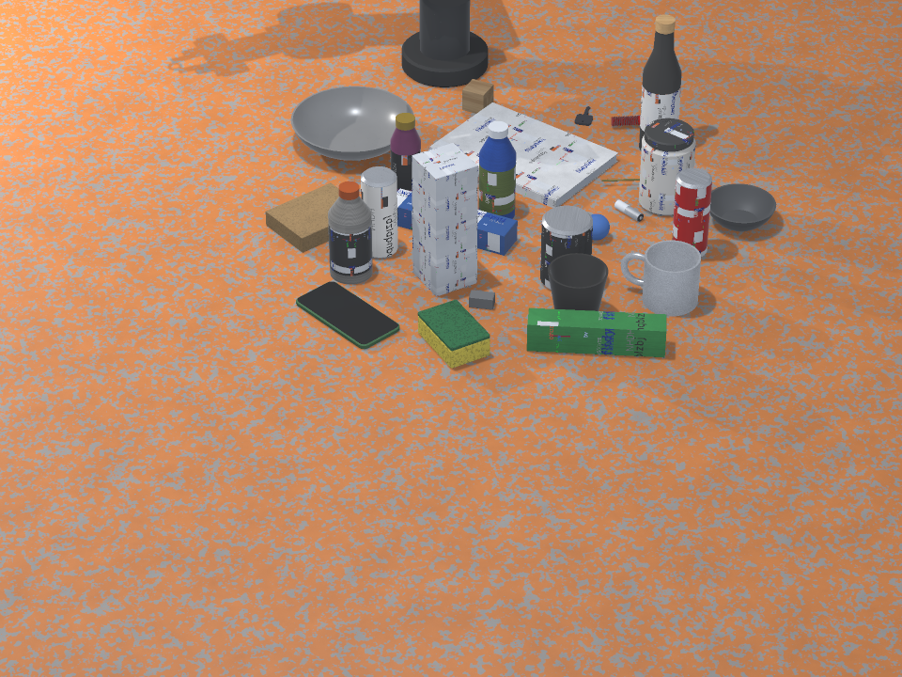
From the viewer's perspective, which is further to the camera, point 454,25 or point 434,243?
point 454,25

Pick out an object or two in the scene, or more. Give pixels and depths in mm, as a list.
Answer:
- bottle [349,236]: 3719 mm
- sponge [454,334]: 3613 mm

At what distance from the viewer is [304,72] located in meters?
4.246

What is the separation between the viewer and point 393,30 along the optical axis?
435.6cm

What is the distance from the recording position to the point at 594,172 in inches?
157.03

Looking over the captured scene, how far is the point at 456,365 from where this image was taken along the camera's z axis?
360.9 centimetres

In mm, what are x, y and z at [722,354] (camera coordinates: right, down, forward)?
(383, 23, 3637)

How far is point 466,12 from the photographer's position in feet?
13.708

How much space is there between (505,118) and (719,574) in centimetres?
108.7

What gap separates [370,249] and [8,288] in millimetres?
532

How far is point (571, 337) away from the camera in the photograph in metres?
3.621

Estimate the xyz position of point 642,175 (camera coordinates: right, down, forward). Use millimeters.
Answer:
(290, -247, 3895)

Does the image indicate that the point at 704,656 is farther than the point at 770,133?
No

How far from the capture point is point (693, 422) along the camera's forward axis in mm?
3515

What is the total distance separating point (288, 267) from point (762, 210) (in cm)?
72.5

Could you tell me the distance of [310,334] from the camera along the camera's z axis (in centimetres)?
367.4

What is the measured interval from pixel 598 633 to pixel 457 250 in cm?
74.5
